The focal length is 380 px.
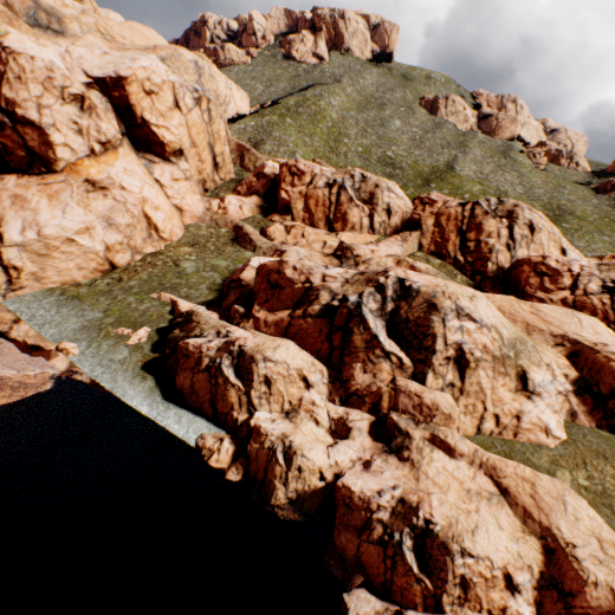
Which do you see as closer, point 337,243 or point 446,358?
point 446,358

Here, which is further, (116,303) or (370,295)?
(116,303)

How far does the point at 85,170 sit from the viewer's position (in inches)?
1385

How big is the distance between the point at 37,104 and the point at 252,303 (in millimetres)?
26775

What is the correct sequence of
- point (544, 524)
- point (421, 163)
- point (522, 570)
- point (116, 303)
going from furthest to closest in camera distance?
point (421, 163) → point (116, 303) → point (544, 524) → point (522, 570)

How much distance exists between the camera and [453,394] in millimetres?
20847

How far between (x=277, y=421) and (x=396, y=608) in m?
9.24

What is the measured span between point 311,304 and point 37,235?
72.6ft

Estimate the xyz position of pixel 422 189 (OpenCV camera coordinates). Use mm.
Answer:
(18937, -19267, 60702)

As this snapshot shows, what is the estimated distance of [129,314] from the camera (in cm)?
2773

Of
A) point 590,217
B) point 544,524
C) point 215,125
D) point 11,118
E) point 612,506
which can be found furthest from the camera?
point 590,217

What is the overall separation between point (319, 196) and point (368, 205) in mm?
5923

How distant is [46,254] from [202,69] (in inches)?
1250

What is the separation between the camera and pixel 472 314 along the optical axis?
71.1 ft

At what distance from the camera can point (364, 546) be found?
14.8 m

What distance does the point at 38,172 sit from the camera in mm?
35356

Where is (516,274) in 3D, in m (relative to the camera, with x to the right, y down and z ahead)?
(20.11, -3.15, 35.29)

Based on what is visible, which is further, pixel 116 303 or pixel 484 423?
pixel 116 303

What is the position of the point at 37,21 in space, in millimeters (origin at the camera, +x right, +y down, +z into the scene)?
(-27312, -29018, 39681)

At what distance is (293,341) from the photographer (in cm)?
2316

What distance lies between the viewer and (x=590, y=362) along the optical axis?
23952 millimetres

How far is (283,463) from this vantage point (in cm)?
1752

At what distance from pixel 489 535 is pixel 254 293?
19415 mm
